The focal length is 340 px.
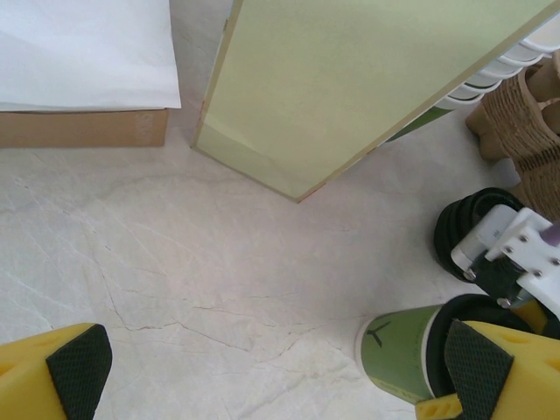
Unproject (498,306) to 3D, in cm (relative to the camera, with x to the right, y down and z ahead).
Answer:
(14.6, 6.3, 22.3)

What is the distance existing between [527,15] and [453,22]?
0.024 metres

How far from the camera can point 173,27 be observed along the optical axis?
0.325m

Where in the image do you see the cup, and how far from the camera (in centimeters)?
[398,350], 24.0 centimeters

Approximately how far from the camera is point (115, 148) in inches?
10.85

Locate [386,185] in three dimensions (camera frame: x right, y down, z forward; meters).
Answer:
(0.119, -0.027, 0.367)

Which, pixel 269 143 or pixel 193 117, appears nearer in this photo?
pixel 269 143

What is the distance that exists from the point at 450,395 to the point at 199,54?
1.100ft

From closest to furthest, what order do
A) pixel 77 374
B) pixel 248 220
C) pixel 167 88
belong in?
pixel 77 374, pixel 167 88, pixel 248 220

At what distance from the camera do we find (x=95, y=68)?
0.222m

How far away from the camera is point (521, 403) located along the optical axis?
67 mm

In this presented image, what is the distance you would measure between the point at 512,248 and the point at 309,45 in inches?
5.47

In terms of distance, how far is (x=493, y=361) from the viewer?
0.243 feet

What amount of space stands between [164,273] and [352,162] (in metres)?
0.163

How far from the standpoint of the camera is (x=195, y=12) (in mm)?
338

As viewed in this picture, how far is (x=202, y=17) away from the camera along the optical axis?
34.0 cm

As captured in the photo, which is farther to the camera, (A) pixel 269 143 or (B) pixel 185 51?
(B) pixel 185 51

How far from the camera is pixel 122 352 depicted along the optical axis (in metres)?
0.240
